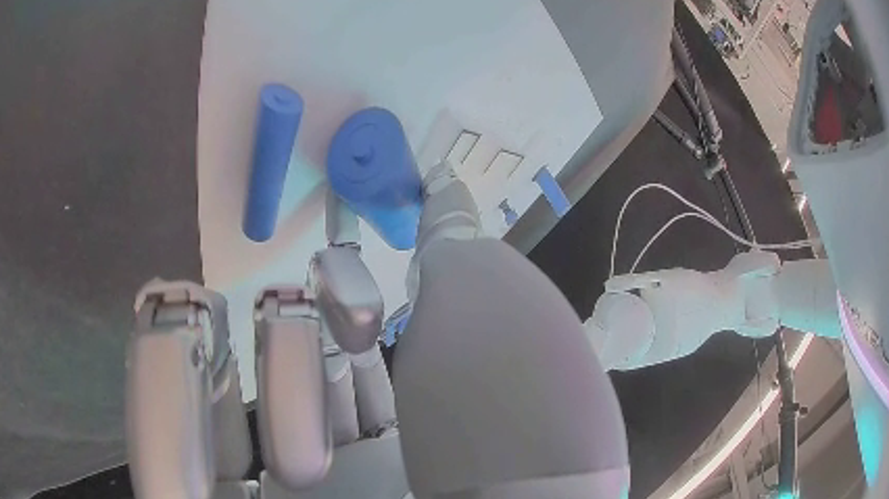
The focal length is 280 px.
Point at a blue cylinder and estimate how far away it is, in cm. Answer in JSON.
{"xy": [280, 111], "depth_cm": 7.2}
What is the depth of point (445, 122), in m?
0.138
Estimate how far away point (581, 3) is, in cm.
11.7
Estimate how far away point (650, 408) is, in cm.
74.4
